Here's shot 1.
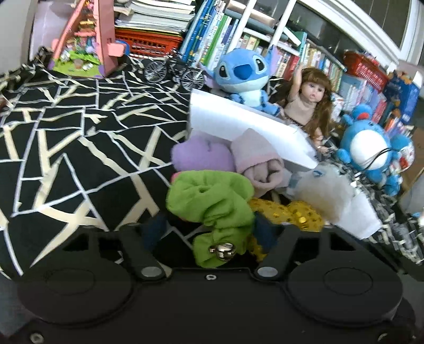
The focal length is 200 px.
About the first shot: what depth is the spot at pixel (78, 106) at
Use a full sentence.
The spot at pixel (78, 106) is at a depth of 26 cm.
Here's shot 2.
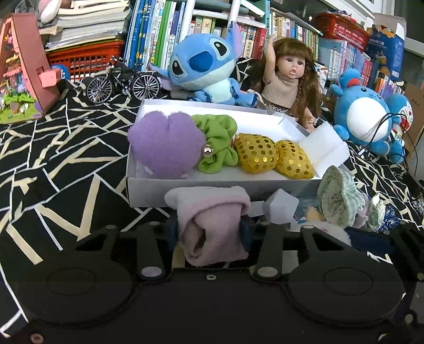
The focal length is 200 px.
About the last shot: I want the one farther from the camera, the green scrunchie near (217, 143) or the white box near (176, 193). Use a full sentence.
Of the two, the green scrunchie near (217, 143) and the white box near (176, 193), the farther is the green scrunchie.
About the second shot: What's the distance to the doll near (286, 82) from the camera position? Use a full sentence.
The camera sees the doll near (286, 82) at a depth of 43 cm.
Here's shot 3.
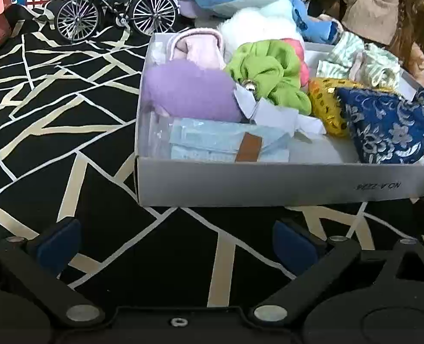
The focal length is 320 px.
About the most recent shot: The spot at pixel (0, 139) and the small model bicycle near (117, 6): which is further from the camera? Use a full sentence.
As for the spot at pixel (0, 139) and the small model bicycle near (117, 6), the farther away is the small model bicycle near (117, 6).
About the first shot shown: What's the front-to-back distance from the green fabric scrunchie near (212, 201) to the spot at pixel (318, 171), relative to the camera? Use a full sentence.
The depth gap between the green fabric scrunchie near (212, 201) and the farther spot at pixel (318, 171) is 8 cm.
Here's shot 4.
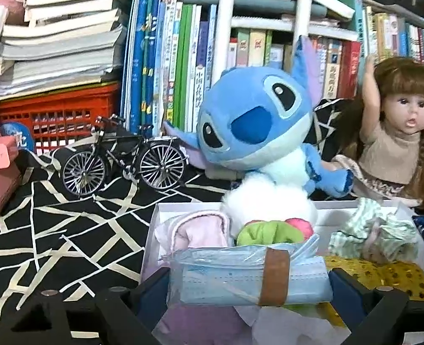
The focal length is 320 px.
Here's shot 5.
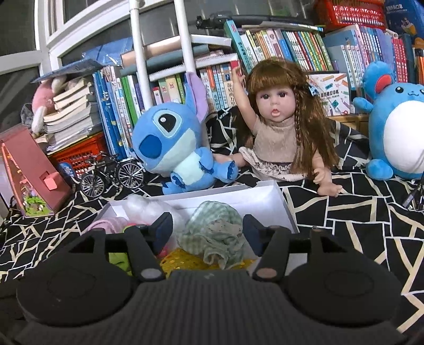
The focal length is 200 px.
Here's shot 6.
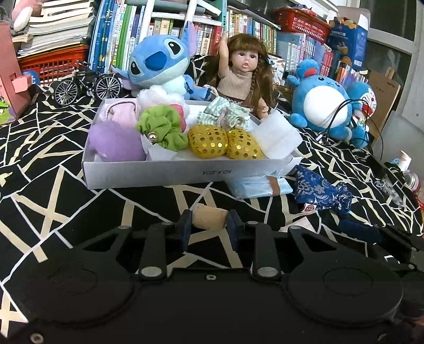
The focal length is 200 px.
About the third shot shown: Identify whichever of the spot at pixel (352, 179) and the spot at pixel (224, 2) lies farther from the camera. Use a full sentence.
Checking the spot at pixel (352, 179) against the spot at pixel (224, 2), the farther from the camera turns out to be the spot at pixel (224, 2).
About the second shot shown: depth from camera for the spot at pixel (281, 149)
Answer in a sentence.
The camera's distance to the spot at pixel (281, 149) comes out to 26 cm.
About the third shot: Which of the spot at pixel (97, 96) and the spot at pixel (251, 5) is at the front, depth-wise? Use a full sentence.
Comparing the spot at pixel (97, 96) with the spot at pixel (251, 5), the nearer to the camera is the spot at pixel (97, 96).
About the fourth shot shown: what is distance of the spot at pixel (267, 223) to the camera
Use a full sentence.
The spot at pixel (267, 223) has a depth from the camera of 26 cm.
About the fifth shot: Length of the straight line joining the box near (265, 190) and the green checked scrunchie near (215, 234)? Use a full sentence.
Taking depth into account, the box near (265, 190) and the green checked scrunchie near (215, 234) are 14 cm apart.
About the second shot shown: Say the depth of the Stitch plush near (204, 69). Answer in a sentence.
The camera's distance to the Stitch plush near (204, 69) comes out to 36 cm.
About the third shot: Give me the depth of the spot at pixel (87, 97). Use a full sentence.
Measured from the camera, the spot at pixel (87, 97) is 27 cm away.
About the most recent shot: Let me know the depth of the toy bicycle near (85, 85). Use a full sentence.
Along the camera's viewing axis, the toy bicycle near (85, 85) is 39 cm out.
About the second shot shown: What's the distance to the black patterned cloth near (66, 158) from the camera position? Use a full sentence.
The image puts the black patterned cloth near (66, 158) at a depth of 20 cm.
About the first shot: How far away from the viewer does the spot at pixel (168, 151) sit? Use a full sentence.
From where the picture was taken, the spot at pixel (168, 151) is about 25 cm away.
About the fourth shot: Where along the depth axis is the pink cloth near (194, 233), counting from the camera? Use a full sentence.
The image puts the pink cloth near (194, 233) at a depth of 25 cm.
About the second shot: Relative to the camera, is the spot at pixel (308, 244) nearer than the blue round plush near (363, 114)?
Yes
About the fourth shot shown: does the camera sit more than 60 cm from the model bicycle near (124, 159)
No
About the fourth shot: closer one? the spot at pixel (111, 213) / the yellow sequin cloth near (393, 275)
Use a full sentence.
Between the spot at pixel (111, 213) and the yellow sequin cloth near (393, 275), the lens is nearest to the yellow sequin cloth near (393, 275).
